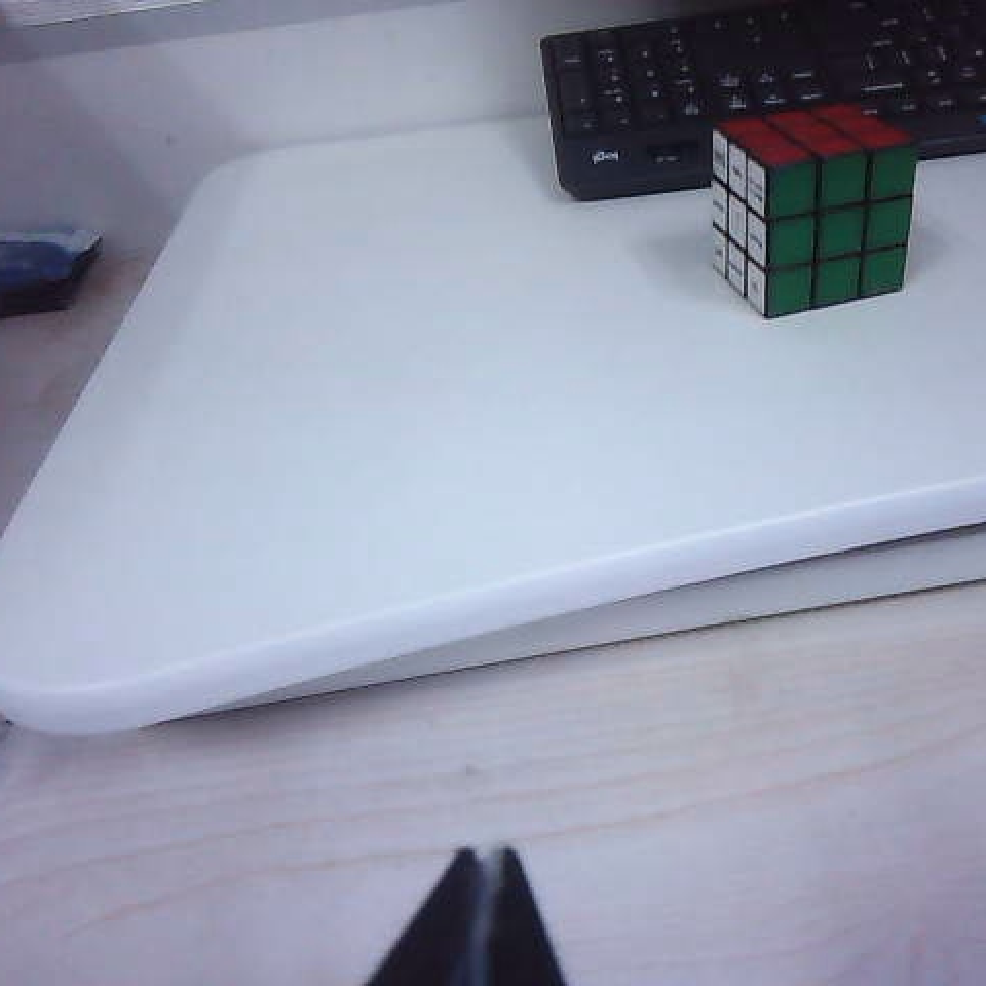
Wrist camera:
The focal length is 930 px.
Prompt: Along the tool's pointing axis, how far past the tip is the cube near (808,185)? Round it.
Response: 11 inches

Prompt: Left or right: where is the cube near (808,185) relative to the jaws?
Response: Right

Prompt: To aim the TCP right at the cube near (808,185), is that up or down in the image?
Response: Up

